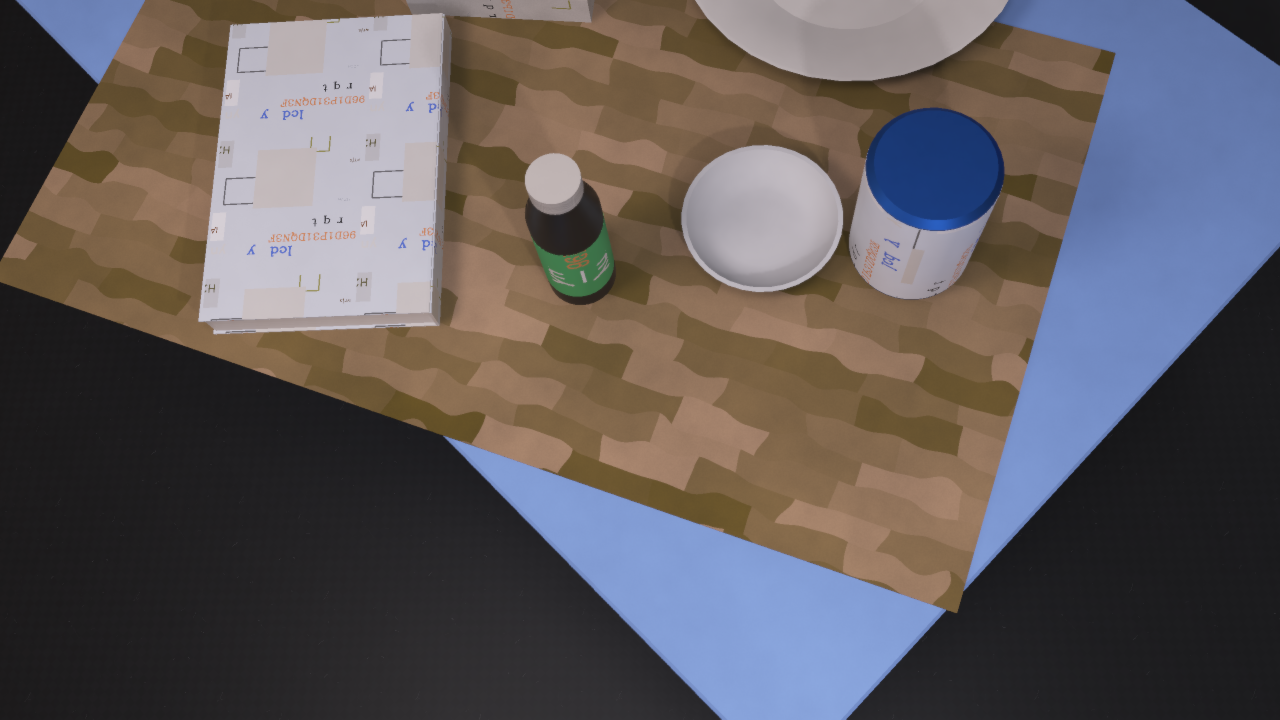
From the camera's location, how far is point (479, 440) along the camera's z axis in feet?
2.417

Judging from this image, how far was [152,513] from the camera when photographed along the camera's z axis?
142.5 cm

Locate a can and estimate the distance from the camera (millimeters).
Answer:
(924, 201), 646 millimeters

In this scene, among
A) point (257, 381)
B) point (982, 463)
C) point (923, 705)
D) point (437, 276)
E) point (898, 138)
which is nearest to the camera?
point (898, 138)

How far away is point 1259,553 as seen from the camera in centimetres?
131.8

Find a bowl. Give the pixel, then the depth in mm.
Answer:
(762, 218), 765 mm

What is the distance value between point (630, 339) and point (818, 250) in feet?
0.422

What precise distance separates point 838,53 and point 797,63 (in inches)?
1.17

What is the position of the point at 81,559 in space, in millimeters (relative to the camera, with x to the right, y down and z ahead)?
(-652, 233, 1413)

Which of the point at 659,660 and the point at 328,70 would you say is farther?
the point at 659,660

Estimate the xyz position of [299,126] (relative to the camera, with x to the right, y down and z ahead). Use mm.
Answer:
(-222, -152, 788)

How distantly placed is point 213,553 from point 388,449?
23.2 cm

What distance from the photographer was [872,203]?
661mm

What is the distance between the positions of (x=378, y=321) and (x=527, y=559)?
2.183 ft

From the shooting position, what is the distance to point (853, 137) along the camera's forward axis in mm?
783

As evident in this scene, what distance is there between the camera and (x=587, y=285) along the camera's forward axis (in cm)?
73.1

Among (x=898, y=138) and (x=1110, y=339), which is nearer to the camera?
(x=898, y=138)

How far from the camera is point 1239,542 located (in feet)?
4.341

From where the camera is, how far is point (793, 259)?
0.754 metres
